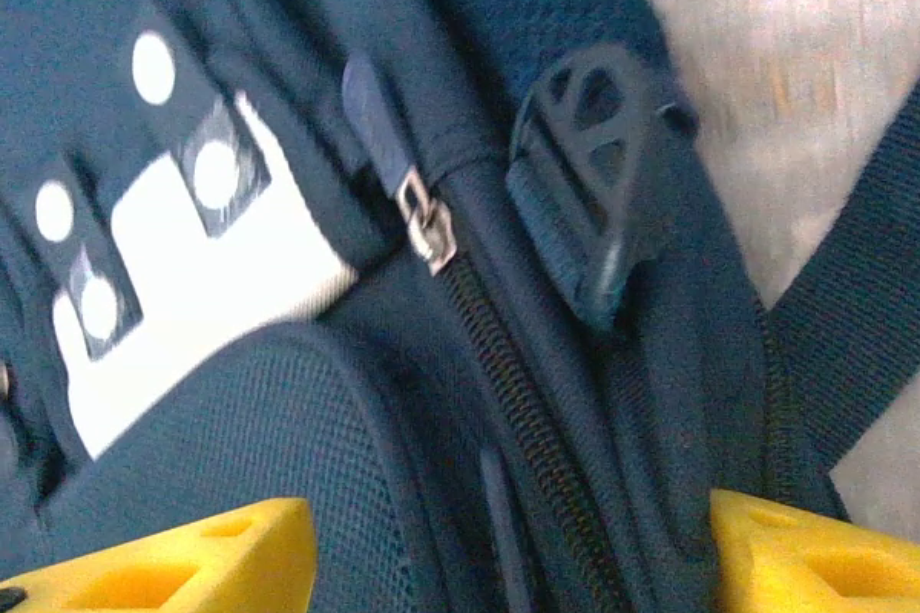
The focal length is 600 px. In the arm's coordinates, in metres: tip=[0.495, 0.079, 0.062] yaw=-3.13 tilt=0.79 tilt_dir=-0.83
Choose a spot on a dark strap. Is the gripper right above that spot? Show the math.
Dark strap: at (905, 281)
Where the gripper would land: (500, 522)
Offset right in the picture ≈ 0.054 m
Offset up in the picture ≈ 0.037 m
Picture right, in the arm's axes = (cos(yaw), sin(yaw)) = (cos(-3.13), sin(-3.13)) = (-1.000, -0.012)
Picture up, in the arm's axes = (-sin(yaw), cos(yaw)) = (0.012, -1.000)
Move = offset right × picture right + offset up × picture up = 0.054 × (-1.000, -0.012) + 0.037 × (0.012, -1.000) = (-0.054, -0.038) m
Target = tip + move = (0.495, 0.079) + (-0.054, -0.038) = (0.441, 0.041) m
Length of the move = √((-0.054)² + (-0.038)²) = 0.066 m
Lined up (within 0.02 m)? 0.066 ≥ 0.02, so no
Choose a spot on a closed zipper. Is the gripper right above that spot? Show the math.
Closed zipper: at (529, 420)
Where the gripper would land: (500, 522)
Offset right in the picture ≈ 0.010 m
Offset up in the picture ≈ 0.017 m
Picture right, in the arm's axes = (cos(yaw), sin(yaw)) = (cos(-3.13), sin(-3.13)) = (-1.000, -0.012)
Picture up, in the arm's axes = (-sin(yaw), cos(yaw)) = (0.012, -1.000)
Move = offset right × picture right + offset up × picture up = 0.010 × (-1.000, -0.012) + 0.017 × (0.012, -1.000) = (-0.010, -0.017) m
Target = tip + move = (0.495, 0.079) + (-0.010, -0.017) = (0.485, 0.062) m
Length of the move = √((-0.010)² + (-0.017)²) = 0.01972 m
Lined up (within 0.02 m)? 0.01972 < 0.02, so yes
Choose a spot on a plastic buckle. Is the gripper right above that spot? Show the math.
Plastic buckle: at (601, 158)
Where the gripper would land: (500, 522)
Offset right in the picture ≈ 0.023 m
Offset up in the picture ≈ 0.051 m
Picture right, in the arm's axes = (cos(yaw), sin(yaw)) = (cos(-3.13), sin(-3.13)) = (-1.000, -0.012)
Picture up, in the arm's axes = (-sin(yaw), cos(yaw)) = (0.012, -1.000)
Move = offset right × picture right + offset up × picture up = 0.023 × (-1.000, -0.012) + 0.051 × (0.012, -1.000) = (-0.022, -0.051) m
Target = tip + move = (0.495, 0.079) + (-0.022, -0.051) = (0.473, 0.028) m
Length of the move = √((-0.022)² + (-0.051)²) = 0.056 m
Lined up (within 0.02 m)? 0.056 ≥ 0.02, so no
